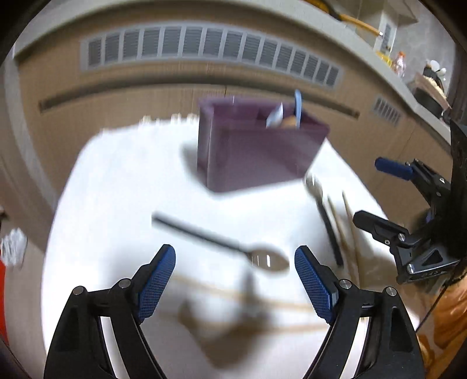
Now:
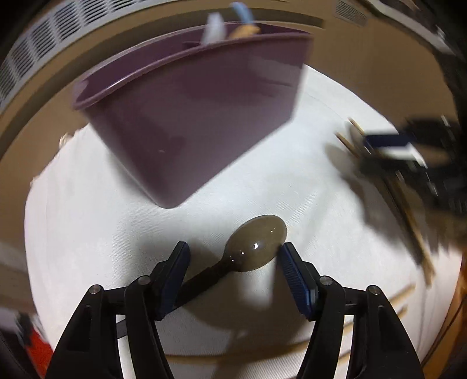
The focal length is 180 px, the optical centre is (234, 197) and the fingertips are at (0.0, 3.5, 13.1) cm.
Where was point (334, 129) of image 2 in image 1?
[327, 195]
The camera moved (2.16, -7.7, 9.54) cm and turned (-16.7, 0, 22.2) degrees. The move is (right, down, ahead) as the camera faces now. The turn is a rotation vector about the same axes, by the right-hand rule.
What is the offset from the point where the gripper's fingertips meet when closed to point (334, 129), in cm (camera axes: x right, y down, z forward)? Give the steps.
In image 1: (327, 195)
Lens distortion: too large to triangulate
Depth ~ 18.9 cm
Right of the camera ~ 12.6 cm
Down from the camera ~ -8.5 cm
Offset = (right, down, depth) - fingertips = (12.6, -8.5, 18.9) - (0.0, 3.5, 13.1) = (12.6, -12.0, 5.8) cm
Would closing now pinch that exact spot? no
